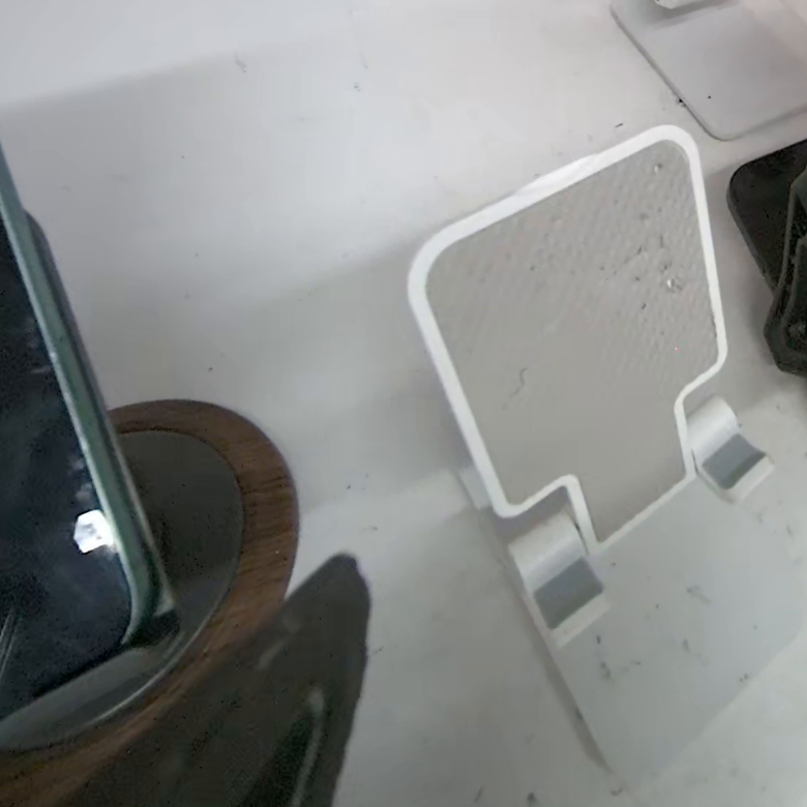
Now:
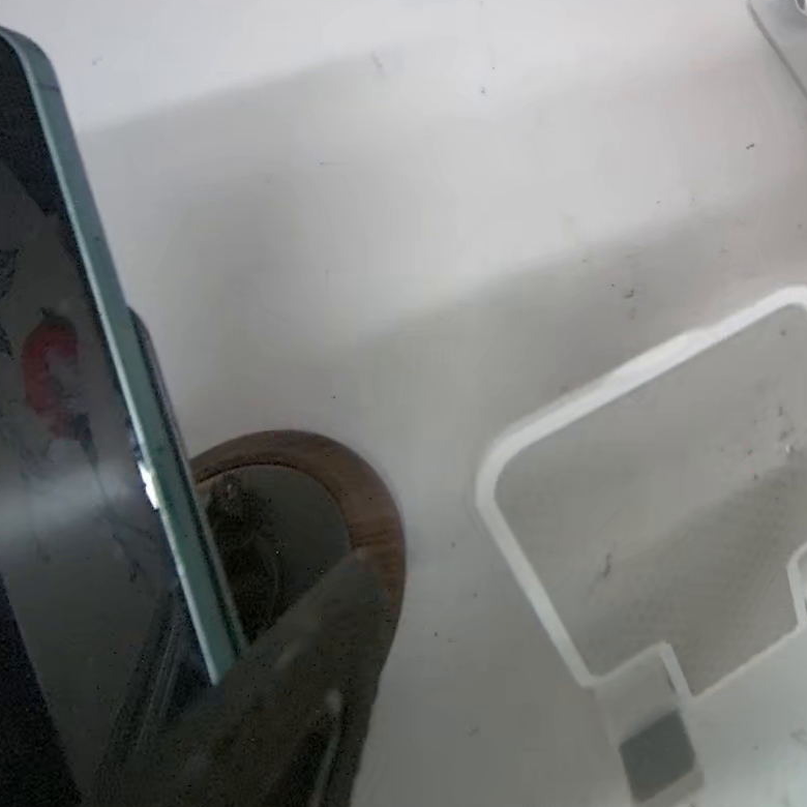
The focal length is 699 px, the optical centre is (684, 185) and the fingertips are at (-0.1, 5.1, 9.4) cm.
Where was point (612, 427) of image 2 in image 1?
[523, 235]
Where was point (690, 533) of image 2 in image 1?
[590, 355]
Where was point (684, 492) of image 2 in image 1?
[584, 312]
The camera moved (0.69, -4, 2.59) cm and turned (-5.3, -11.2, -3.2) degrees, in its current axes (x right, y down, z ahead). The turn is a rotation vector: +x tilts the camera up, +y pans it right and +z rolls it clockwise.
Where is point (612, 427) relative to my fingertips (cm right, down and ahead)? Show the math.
In image 1: (523, 235)
Lens distortion: small
With the camera's turn undone = (523, 235) rotated by (5.3, 11.2, 3.2) degrees = (662, 165)
Disparity in y = 165 - 427 = -262 px
Pixels from centre = 165 - 185 = -20 px
Depth = (focal length * move down - pixels from centre * move ahead) / disparity = (699 * (-4) - (-20) * 2.59) / (-262) = (-2796 - (-51.8)) / (-262) = -2744.2 / (-262) = 10.5 cm
Right of the camera: about -1.1 cm
Down from the camera: about 3.4 cm
From the fingertips = (right, down, depth) - fingertips = (-1.1, 3.4, 10.5) - (-0.1, 5.1, 9.4) = (-1.0, -1.7, 1.1) cm
Between the fingers? no
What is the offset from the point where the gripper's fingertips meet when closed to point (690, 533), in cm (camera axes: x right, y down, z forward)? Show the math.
In image 1: (590, 355)
Lens distortion: small
With the camera's turn undone = (590, 355) rotated by (5.3, 11.2, 3.2) degrees = (720, 285)
Disparity in y = 285 - 533 = -248 px
Pixels from centre = 285 - 185 = 100 px
Depth = (focal length * move down - pixels from centre * move ahead) / disparity = (699 * (-4) - 100 * 2.59) / (-248) = (-2796 - 259) / (-248) = -3055 / (-248) = 12.3 cm
Right of the camera: about 0.1 cm
Down from the camera: about 5.7 cm
From the fingertips = (right, down, depth) - fingertips = (0.1, 5.7, 12.3) - (-0.1, 5.1, 9.4) = (0.2, 0.6, 2.9) cm
Between the fingers? no
